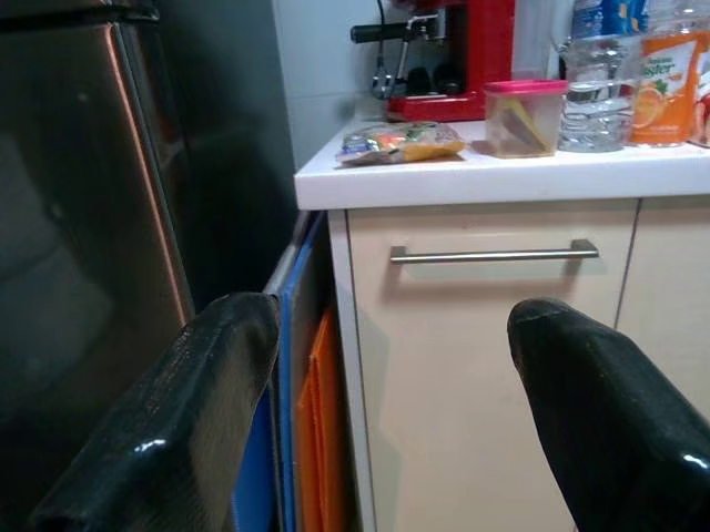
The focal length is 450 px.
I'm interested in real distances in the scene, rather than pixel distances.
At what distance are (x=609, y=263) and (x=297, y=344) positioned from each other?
336mm

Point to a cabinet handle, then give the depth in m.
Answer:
(494, 255), 0.460 m

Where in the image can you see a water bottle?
[595, 100]

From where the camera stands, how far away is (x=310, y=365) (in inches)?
19.31

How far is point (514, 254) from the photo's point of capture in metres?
0.459

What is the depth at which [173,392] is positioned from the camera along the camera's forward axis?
0.063 meters

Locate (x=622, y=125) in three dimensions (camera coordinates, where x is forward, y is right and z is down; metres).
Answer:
(0.434, 0.259, -0.141)

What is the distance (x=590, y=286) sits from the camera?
483mm

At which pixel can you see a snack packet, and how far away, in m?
[399,142], 0.443 m

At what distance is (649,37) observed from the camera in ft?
1.322

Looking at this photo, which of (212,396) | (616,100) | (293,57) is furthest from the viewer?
(293,57)

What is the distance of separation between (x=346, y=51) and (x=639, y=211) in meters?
0.634

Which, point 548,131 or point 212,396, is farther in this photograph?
point 548,131

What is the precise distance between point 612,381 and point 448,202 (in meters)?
0.387

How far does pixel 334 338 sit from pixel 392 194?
20.4cm

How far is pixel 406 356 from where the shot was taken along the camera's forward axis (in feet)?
1.744

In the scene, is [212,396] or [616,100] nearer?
[212,396]

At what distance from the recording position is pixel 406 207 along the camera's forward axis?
44.6cm

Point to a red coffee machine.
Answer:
(465, 54)

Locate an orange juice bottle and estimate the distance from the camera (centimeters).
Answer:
[666, 79], 41.2 centimeters

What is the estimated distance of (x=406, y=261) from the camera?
0.467 meters

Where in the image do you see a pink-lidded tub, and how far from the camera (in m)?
(525,116), 0.425 m

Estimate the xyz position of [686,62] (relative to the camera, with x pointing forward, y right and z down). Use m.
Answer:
(0.402, 0.296, -0.187)
